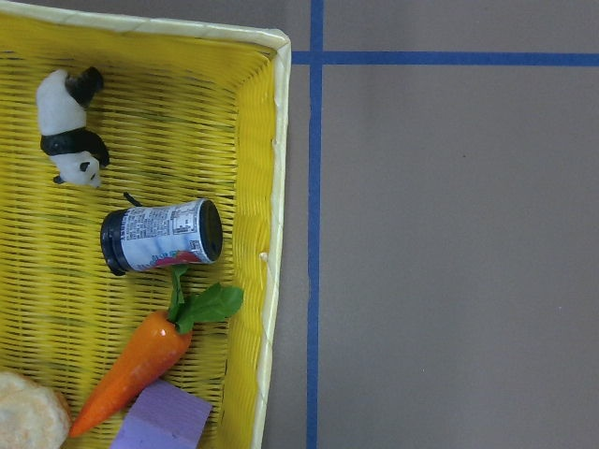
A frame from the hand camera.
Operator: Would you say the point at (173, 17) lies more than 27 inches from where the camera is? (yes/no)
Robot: No
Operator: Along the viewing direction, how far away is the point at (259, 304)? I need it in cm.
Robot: 31.1 centimeters
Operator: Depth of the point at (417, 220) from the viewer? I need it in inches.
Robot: 14.3 inches
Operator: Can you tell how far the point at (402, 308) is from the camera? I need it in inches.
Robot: 14.8 inches
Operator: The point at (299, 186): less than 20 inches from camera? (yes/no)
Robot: Yes
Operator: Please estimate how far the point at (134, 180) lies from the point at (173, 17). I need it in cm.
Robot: 12.8 centimeters
